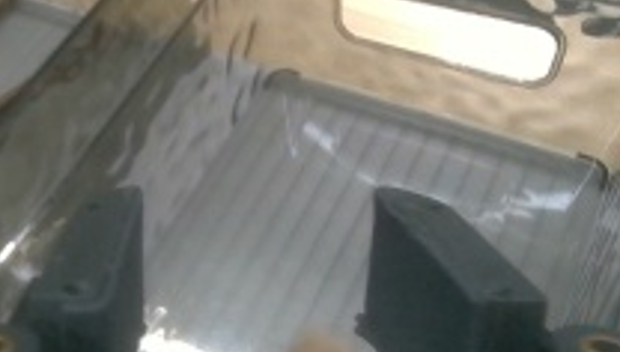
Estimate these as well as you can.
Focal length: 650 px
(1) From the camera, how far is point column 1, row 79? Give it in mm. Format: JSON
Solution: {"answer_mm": 320}
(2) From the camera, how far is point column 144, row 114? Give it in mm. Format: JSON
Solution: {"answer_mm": 224}
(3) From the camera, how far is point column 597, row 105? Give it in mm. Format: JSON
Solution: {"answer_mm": 255}
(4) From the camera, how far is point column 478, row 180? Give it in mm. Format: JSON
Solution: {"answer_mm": 274}
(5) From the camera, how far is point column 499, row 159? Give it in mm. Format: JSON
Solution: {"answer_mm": 280}
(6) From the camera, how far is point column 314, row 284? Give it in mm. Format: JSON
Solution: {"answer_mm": 249}
